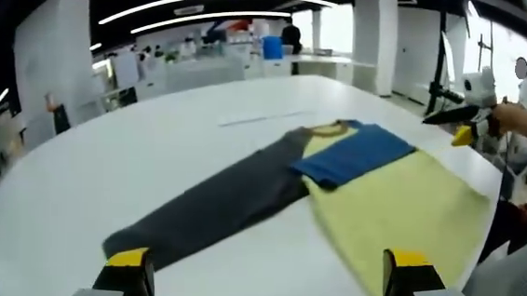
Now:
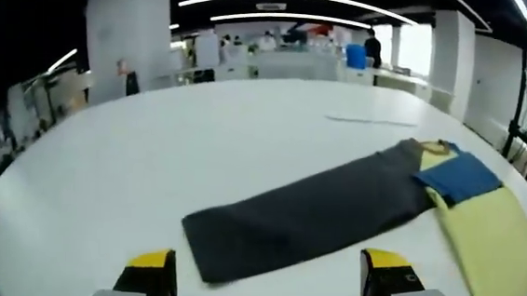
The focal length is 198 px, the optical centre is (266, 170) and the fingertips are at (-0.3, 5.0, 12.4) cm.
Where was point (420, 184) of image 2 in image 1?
[296, 174]
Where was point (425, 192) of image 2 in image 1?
[300, 180]
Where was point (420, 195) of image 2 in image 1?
[293, 185]
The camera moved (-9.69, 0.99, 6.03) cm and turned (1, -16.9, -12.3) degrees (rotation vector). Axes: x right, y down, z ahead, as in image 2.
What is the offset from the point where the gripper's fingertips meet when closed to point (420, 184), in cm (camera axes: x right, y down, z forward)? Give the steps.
Same point in image 1: (296, 174)
Lens distortion: too large to triangulate
Depth by eye ~ 23.5 cm
Right of the camera ~ 23.5 cm
Down from the camera ~ 2.2 cm
From the fingertips = (right, down, depth) - fingertips = (23.5, 2.2, 23.5) - (-0.3, 5.0, 12.4) = (23.8, -2.8, 11.1) cm
Between the fingers? no
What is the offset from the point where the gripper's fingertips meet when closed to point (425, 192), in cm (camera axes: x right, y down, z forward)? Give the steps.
Same point in image 1: (300, 180)
Lens distortion: too large to triangulate
Depth by eye ~ 22.2 cm
Right of the camera ~ 23.6 cm
Down from the camera ~ 3.3 cm
From the fingertips = (right, down, depth) - fingertips = (23.6, 3.3, 22.2) - (-0.3, 5.0, 12.4) = (23.9, -1.7, 9.8) cm
Between the fingers? no
